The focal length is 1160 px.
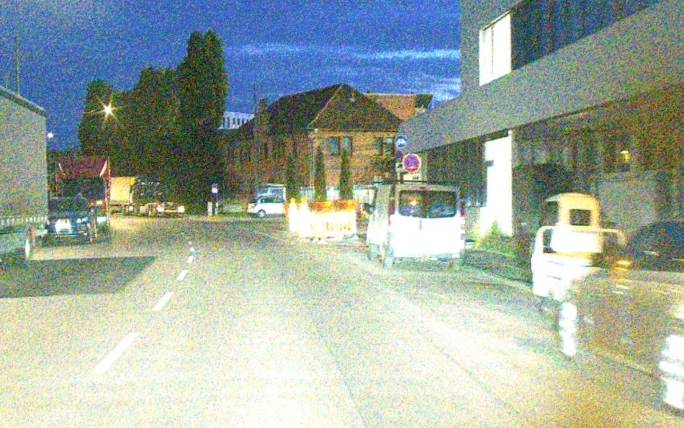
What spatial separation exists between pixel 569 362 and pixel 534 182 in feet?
67.2

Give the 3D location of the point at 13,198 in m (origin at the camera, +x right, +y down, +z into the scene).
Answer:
(-7.29, -0.32, 25.47)

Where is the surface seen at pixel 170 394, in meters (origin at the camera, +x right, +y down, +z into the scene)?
(-1.40, 1.40, 9.43)

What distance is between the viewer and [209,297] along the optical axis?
62.5 ft

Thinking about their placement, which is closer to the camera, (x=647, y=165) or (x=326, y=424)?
(x=326, y=424)

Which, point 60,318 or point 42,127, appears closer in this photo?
point 60,318

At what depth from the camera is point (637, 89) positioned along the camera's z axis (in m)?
24.3

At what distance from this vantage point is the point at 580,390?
999 centimetres

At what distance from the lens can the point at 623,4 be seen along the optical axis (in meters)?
25.8

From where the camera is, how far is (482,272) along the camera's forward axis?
26748 mm

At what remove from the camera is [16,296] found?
20.4 meters

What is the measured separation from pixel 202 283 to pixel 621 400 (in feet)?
45.7

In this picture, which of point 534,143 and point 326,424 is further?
point 534,143

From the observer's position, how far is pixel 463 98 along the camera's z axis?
141 ft

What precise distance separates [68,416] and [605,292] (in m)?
5.08

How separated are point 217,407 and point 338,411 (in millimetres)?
919

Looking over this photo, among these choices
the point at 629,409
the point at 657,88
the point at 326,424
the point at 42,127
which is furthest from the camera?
the point at 42,127

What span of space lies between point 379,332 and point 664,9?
11518mm

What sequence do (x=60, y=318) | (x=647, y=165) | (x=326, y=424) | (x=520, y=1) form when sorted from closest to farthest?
1. (x=326, y=424)
2. (x=60, y=318)
3. (x=647, y=165)
4. (x=520, y=1)

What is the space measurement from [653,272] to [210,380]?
384 centimetres

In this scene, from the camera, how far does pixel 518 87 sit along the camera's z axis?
113ft

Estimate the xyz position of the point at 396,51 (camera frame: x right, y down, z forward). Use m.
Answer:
(1.79, -5.14, 38.68)

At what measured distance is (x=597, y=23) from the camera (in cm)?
2724
